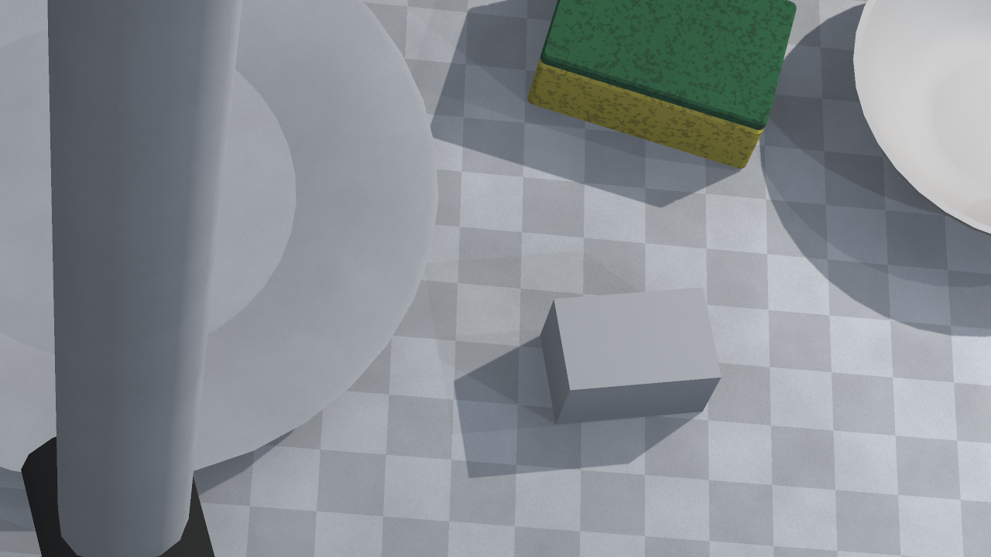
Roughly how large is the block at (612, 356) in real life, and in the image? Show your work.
Real span: about 6.5 cm
Edges: (545, 362), (714, 347)
Apparent span = sqrt((714 - 545)^2 + (362 - 347)^2) = 170 px
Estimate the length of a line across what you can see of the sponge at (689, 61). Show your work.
Real span: about 9.2 cm
Edges: (552, 19), (775, 88)
Apparent span = sqrt((775 - 552)^2 + (88 - 19)^2) = 233 px
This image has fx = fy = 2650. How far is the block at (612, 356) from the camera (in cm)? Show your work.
Depth = focal length * real span / apparent span = 2650 * 6.5 / 170 = 101.3 cm
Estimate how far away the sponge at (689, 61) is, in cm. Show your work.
Depth = focal length * real span / apparent span = 2650 * 9.2 / 233 = 104.6 cm
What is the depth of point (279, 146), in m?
1.04
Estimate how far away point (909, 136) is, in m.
1.08
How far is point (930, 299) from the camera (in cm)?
105.3
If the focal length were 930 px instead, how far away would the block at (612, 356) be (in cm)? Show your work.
Depth = focal length * real span / apparent span = 930 * 6.5 / 170 = 35.6 cm
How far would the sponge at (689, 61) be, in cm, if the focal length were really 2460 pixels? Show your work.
Depth = focal length * real span / apparent span = 2460 * 9.2 / 233 = 97.1 cm
